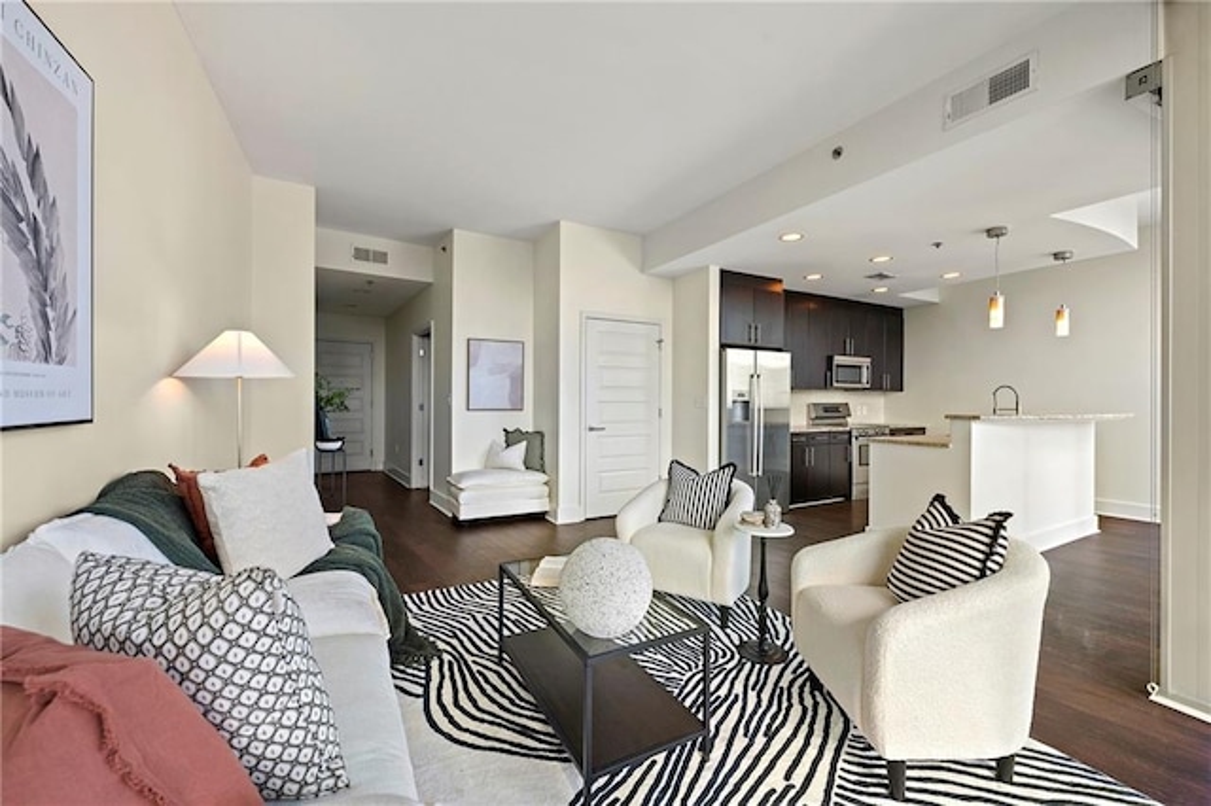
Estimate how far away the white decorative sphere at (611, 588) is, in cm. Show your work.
Edges: (605, 537), (606, 640)
Actual span ≈ 31.7 cm
Span in pixels = √((606 − 605)² + (640 − 537)²) = 103 px
Focal length ≈ 510 px
Depth = focal length × actual span / span in pixels = 510 × 31.7 / 103 = 157.0 cm
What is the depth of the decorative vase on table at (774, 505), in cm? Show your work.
Edges: (773, 475), (772, 529)
Actual span ≈ 24.5 cm
Span in pixels = √((773 − 772)² + (529 − 475)²) = 54 px
Depth = focal length × actual span / span in pixels = 510 × 24.5 / 54 = 231.4 cm
